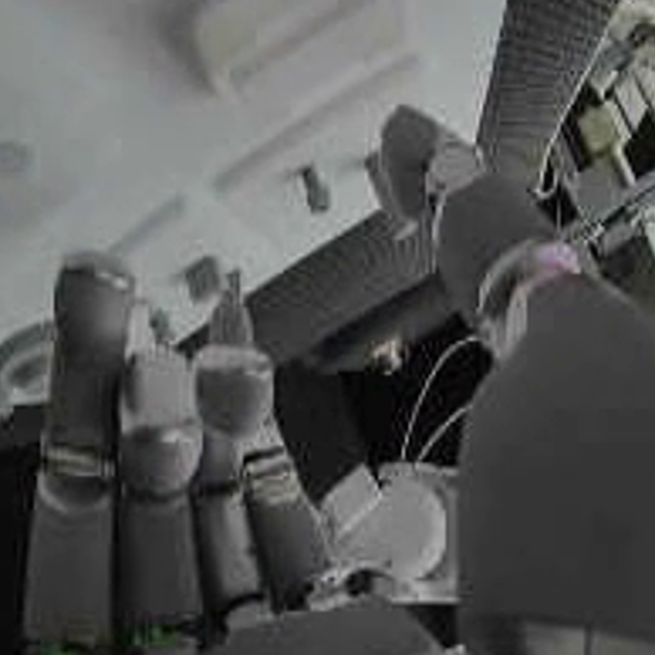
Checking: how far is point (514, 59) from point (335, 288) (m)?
About 0.30 m
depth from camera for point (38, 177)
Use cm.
About 15 cm
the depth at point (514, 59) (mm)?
About 253 mm
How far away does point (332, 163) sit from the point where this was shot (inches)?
About 10 in
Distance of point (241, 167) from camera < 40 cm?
Yes
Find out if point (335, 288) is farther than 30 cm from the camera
Yes
